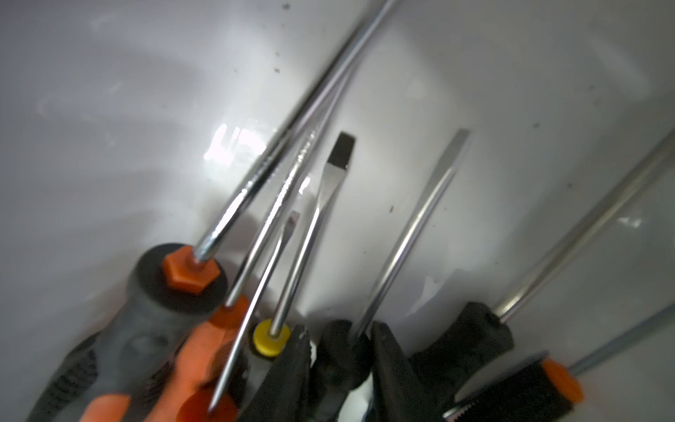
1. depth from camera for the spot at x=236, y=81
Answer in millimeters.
74mm
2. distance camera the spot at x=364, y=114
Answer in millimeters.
82mm
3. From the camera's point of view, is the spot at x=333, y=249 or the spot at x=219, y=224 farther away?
the spot at x=333, y=249
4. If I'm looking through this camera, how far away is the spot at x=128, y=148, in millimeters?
71mm
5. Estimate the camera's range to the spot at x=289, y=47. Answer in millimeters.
74mm
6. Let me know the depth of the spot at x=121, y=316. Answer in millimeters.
70mm
